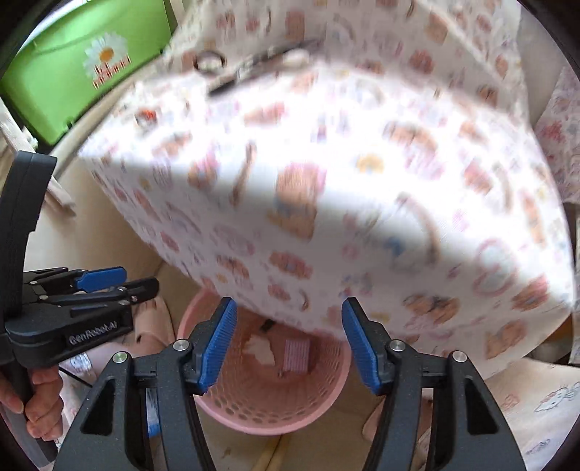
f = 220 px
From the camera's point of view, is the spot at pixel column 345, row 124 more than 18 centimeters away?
Nope
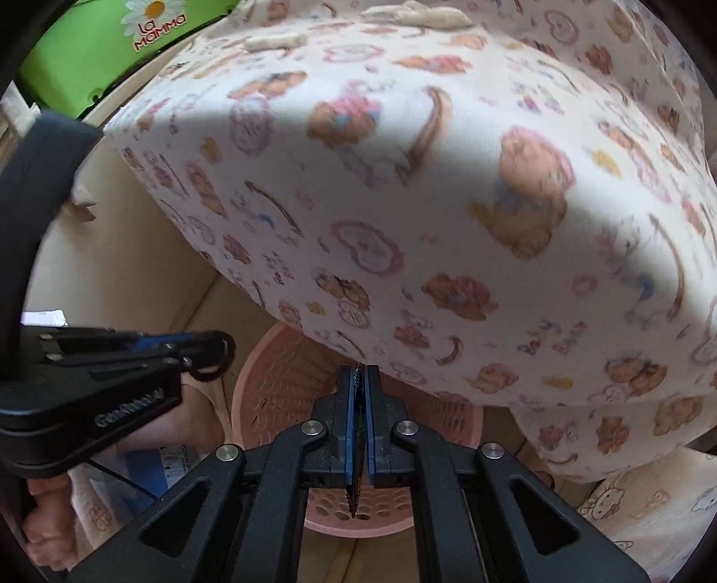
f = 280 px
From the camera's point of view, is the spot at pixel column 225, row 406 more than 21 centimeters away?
Yep
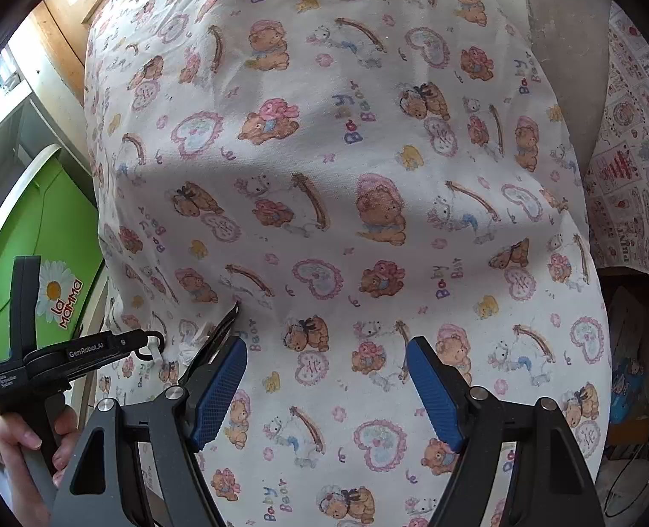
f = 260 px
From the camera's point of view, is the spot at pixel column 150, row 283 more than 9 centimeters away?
Yep
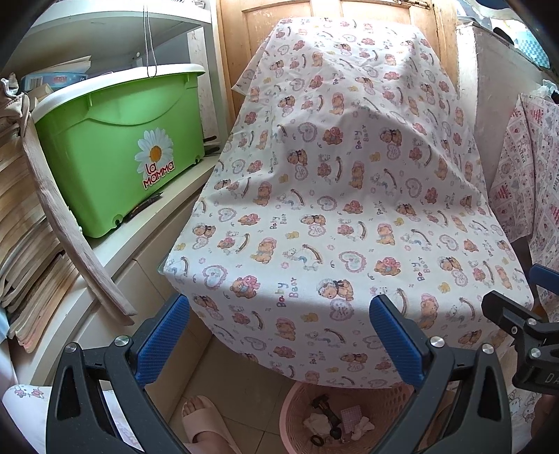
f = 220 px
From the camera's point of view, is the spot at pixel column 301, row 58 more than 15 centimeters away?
Yep
